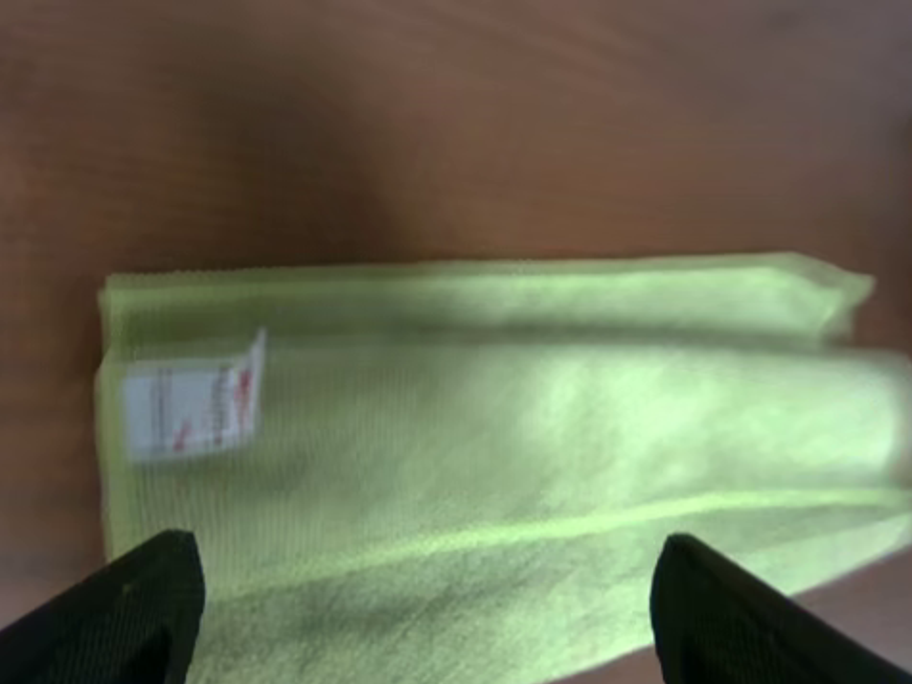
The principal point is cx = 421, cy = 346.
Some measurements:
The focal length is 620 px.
<question>Give the coordinates of the tag relative to where the fingertips meet when the gripper is closed, in m, camera axes x right, y down, z forward.</question>
<answer>(-0.059, -0.021, 0.065)</answer>
